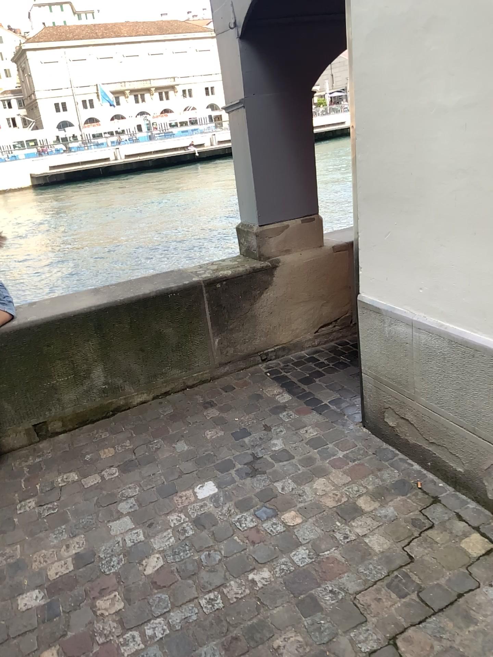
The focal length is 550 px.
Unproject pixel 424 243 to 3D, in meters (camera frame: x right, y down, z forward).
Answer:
(0.68, -0.30, 2.08)

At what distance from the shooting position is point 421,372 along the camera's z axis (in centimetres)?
222

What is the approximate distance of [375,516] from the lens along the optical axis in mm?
2186

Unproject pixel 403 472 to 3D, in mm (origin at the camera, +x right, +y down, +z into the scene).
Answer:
(696, 666, 2406)

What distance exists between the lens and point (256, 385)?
3420mm

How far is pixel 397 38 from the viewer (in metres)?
1.98

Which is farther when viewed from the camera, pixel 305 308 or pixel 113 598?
pixel 305 308

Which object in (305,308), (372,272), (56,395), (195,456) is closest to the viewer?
(372,272)

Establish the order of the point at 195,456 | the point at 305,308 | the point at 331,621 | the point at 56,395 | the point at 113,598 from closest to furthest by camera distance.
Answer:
the point at 331,621 → the point at 113,598 → the point at 195,456 → the point at 56,395 → the point at 305,308

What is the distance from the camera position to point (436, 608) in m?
1.74

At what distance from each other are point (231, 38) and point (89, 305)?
70.8 inches

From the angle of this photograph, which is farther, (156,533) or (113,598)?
(156,533)

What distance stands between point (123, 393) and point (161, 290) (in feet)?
2.21

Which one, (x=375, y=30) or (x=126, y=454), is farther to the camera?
(x=126, y=454)

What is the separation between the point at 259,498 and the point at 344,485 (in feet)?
1.24

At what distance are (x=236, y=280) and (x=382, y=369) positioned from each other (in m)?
1.32

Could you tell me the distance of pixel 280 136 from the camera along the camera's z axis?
3.44 meters

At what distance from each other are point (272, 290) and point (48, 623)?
2.31m

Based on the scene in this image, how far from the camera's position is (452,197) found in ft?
6.20

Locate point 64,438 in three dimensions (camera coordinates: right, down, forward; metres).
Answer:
(-1.04, 0.68, 3.13)

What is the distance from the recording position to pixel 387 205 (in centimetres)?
223

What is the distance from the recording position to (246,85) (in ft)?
10.7

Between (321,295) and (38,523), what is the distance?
227 centimetres
